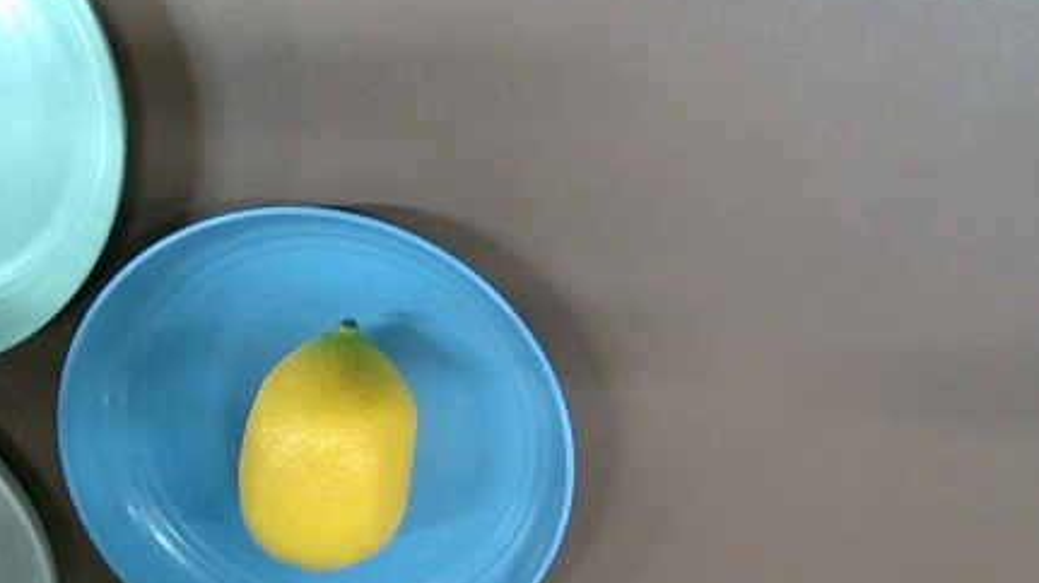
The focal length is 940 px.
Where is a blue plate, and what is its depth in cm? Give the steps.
Position in the image: (492, 417)
Opposite edges: (74, 343), (561, 538)
Size in pixels = √((561 - 74)² + (538 - 343)²) = 525 px
Actual size ≈ 19.5 cm
Distance from the camera = focal length × actual size / size in pixels = 940 × 19.5 / 525 = 34.9 cm
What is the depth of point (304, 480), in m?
0.311
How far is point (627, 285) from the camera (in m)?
0.359
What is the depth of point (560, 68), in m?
0.337
